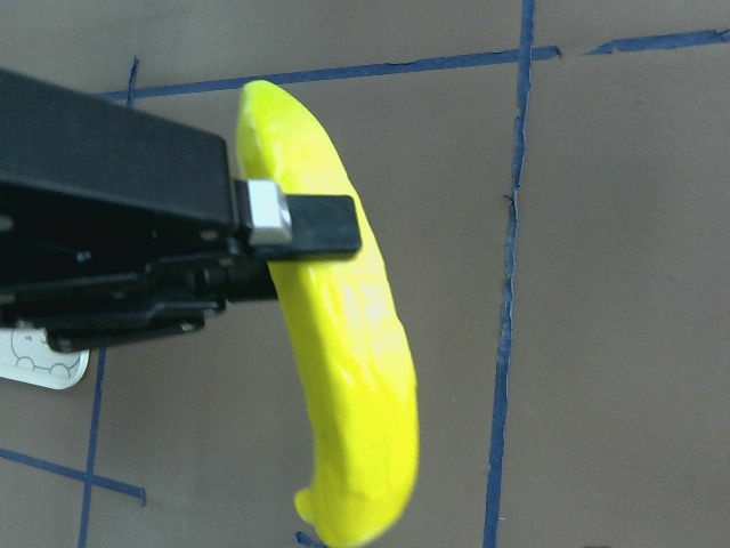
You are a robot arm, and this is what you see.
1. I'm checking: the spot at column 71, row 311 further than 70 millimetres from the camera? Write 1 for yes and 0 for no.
1
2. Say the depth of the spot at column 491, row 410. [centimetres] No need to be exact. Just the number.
39
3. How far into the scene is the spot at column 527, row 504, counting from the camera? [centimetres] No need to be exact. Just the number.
38
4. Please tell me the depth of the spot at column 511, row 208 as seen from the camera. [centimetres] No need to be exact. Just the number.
40
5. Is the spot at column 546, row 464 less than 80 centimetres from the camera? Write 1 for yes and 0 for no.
1
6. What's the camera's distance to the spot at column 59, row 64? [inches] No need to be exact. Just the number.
24
